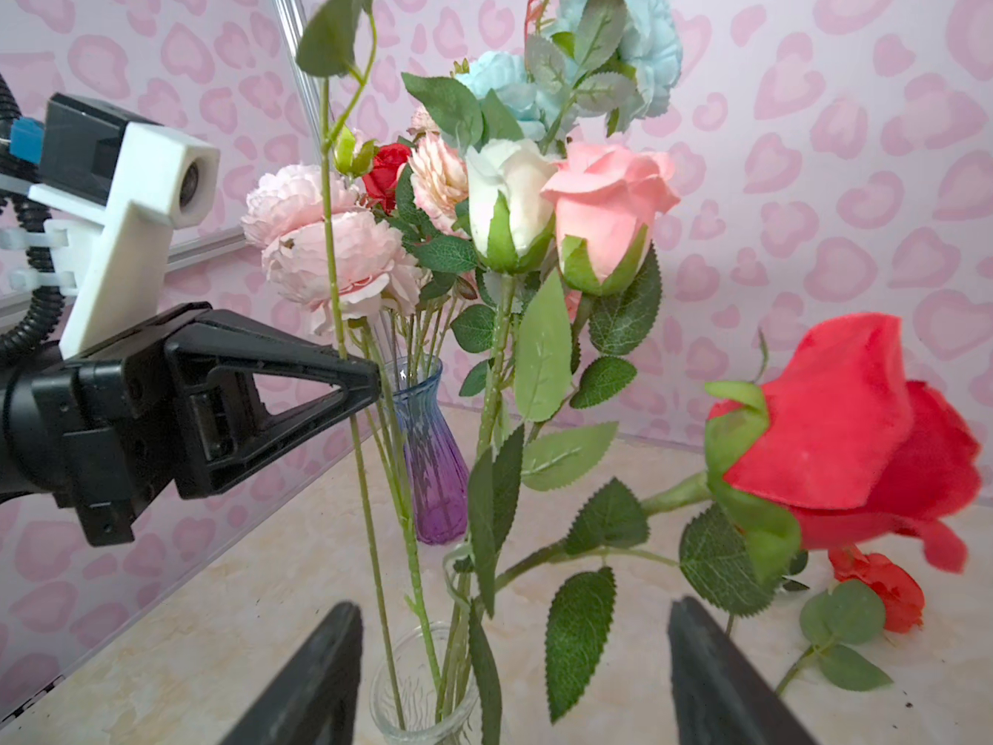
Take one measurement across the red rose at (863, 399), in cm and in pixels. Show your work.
Physical size ≈ 5.1 cm
Endpoints: (842, 545), (877, 313)
Apparent size = sqrt((877 - 842)^2 + (545 - 313)^2) = 235 px
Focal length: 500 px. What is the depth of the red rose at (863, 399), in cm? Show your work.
Depth = focal length * physical size / apparent size = 500 * 5.1 / 235 = 10.9 cm
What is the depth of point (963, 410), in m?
0.555
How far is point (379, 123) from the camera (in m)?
0.852
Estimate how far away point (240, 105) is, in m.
0.799
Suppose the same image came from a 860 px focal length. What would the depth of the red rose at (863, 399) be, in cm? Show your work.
Depth = focal length * physical size / apparent size = 860 * 5.1 / 235 = 18.7 cm
